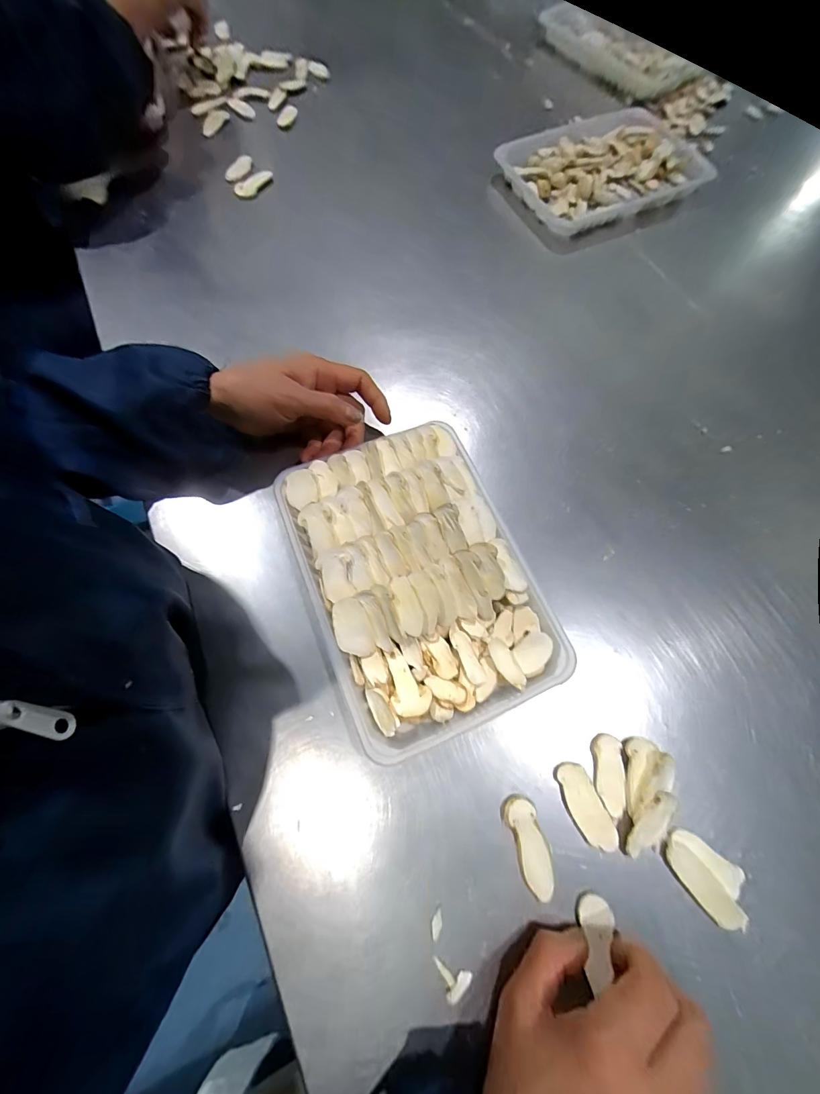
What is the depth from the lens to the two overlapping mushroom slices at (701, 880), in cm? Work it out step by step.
Edges: (669, 833), (748, 921)
Real size across the line of sight ≈ 7.6 cm
Size in pixels = √((748 - 669)² + (921 - 833)²) = 118 px
Focal length ≈ 380 px
Distance from the camera = focal length · real size / size in pixels = 380 · 7.6 / 118 = 24.5 cm
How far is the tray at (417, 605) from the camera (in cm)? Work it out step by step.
Edges: (355, 447), (480, 724)
Real size across the line of sight ≈ 23.5 cm
Size in pixels = √((480 - 355)² + (724 - 447)²) = 304 px
Distance from the camera = focal length · real size / size in pixels = 380 · 23.5 / 304 = 29.4 cm
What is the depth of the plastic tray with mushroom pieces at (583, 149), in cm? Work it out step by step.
Edges: (520, 201), (689, 145)
Real size across the line of sight ≈ 21.6 cm
Size in pixels = √((689 - 520)² + (201 - 145)²) = 178 px
Distance from the camera = focal length · real size / size in pixels = 380 · 21.6 / 178 = 46.1 cm
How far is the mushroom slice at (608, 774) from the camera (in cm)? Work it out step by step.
Edges: (608, 734), (616, 825)
Real size across the line of sight ≈ 6.3 cm
Size in pixels = √((616 - 608)² + (825 - 734)²) = 91 px
Distance from the camera = focal length · real size / size in pixels = 380 · 6.3 / 91 = 26.3 cm
